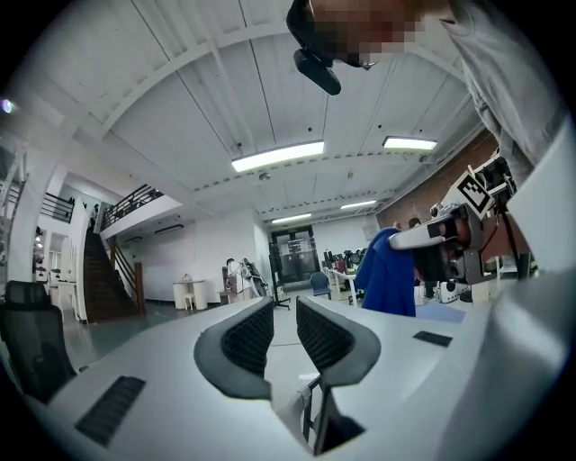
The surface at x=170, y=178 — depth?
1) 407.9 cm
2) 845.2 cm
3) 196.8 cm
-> 3)
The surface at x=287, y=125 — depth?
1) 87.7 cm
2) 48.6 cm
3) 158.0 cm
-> 3)
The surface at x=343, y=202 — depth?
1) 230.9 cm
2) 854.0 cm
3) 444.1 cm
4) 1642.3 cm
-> 3)
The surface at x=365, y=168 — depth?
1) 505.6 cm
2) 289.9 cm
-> 2)
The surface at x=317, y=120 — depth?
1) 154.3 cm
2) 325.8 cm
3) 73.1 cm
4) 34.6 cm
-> 1)
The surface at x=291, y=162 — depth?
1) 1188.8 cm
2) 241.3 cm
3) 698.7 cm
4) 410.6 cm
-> 2)
